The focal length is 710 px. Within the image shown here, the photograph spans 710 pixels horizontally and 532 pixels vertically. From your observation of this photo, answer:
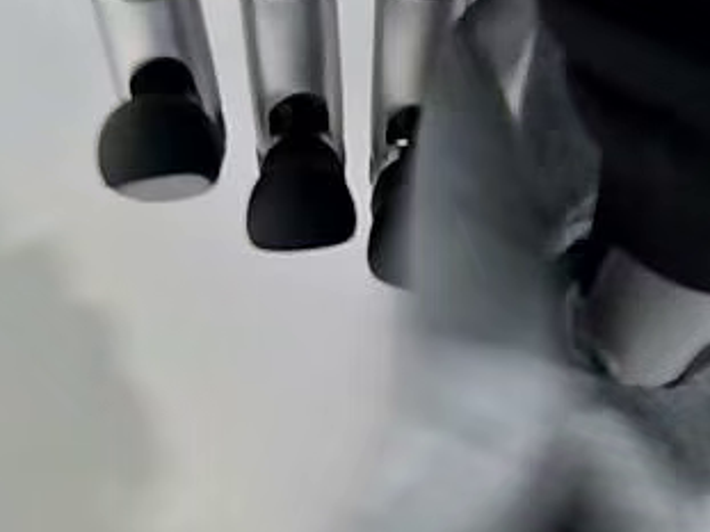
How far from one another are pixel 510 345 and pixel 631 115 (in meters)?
0.033

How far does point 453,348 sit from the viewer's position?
3.55 inches

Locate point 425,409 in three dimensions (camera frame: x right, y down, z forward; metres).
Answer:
(0.009, 0.019, 0.091)

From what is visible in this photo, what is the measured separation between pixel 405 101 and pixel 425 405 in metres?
0.062

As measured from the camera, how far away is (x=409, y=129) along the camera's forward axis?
0.138 meters

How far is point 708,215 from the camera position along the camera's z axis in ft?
0.231

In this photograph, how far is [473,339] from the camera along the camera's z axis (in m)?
0.089

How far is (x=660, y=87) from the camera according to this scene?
62 mm

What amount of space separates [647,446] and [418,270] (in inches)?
1.93

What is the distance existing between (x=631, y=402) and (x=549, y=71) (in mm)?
54

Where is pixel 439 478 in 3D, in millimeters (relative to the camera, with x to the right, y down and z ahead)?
(11, 27, 91)

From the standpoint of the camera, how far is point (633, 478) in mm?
107

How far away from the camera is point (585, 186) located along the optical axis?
89 millimetres

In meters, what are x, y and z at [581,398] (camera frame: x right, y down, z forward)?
(0.032, 0.019, 0.098)

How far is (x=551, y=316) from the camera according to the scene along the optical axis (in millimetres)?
88

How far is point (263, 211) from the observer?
142mm

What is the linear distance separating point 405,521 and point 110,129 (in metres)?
0.071
